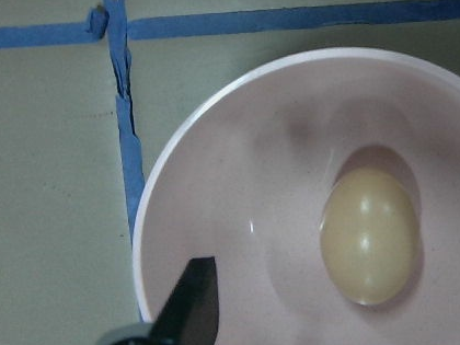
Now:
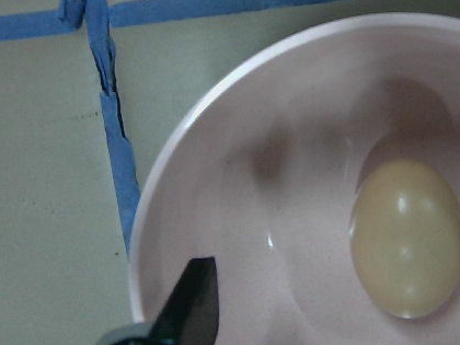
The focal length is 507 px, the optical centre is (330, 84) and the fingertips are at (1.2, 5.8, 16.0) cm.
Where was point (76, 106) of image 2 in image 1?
[95, 106]
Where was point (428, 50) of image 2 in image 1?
[395, 76]
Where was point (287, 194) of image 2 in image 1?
[270, 191]
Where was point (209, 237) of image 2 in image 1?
[201, 225]
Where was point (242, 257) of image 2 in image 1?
[228, 244]
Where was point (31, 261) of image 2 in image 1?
[47, 237]
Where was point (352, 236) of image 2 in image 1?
[321, 230]
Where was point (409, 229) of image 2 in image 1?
[369, 228]
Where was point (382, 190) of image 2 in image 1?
[349, 193]
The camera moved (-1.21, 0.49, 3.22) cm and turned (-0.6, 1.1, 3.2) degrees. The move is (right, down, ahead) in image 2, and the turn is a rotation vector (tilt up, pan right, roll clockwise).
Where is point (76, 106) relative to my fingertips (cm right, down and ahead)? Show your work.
Match in image 1: (95, 106)
Lens distortion: small
Without the rotation = (95, 106) rotated by (0.6, -1.1, -3.2) degrees = (85, 114)
Parallax in x = 85 − 76 = 9 px, too small to triangulate
Depth ≈ 20.4 cm
Right of the camera = (x − centre x) × depth ÷ focal length = (76 − 330) × 20.4 ÷ 507 = -10.2 cm
Down from the camera = (y − centre y) × depth ÷ focal length = (106 − 84) × 20.4 ÷ 507 = 0.9 cm
From the fingertips = (right, down, depth) − fingertips = (-10.2, 0.9, 20.4) − (1.2, 5.8, 16.0) = (-11.4, -4.9, 4.4) cm
Would closing now pinch that exact spot? no
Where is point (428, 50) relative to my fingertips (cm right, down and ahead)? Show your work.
Match in image 1: (395, 76)
Lens distortion: small
Without the rotation = (395, 76) rotated by (0.6, -1.1, -3.2) degrees = (384, 67)
Parallax in x = 384 − 428 = -44 px
Pixels from centre = 384 − 330 = 54 px
Depth = (focal length × move right − pixels from centre × move ahead) ÷ parallax = (507 × (-1.21) − 54 × 3.22) ÷ (-44) = (-613.47 − 173.88) ÷ (-44) = -787.35 ÷ (-44) = 17.9 cm
Right of the camera = (x − centre x) × depth ÷ focal length = (428 − 330) × 17.9 ÷ 507 = 3.5 cm
Down from the camera = (y − centre y) × depth ÷ focal length = (50 − 84) × 17.9 ÷ 507 = -1.2 cm
From the fingertips = (right, down, depth) − fingertips = (3.5, -1.2, 17.9) − (1.2, 5.8, 16.0) = (2.3, -7.0, 1.9) cm
Would closing now pinch that exact spot? no
